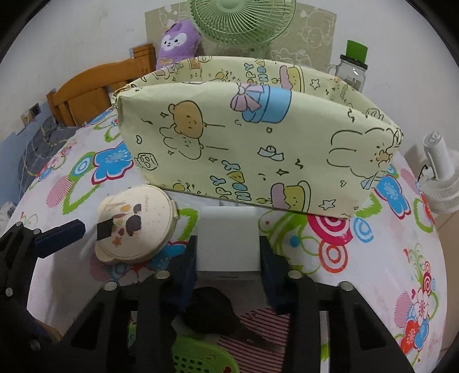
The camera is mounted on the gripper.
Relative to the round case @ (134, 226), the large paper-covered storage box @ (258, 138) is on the right in the image.
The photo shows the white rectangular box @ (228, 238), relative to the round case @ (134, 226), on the right.
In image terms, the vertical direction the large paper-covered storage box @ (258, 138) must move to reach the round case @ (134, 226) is down.
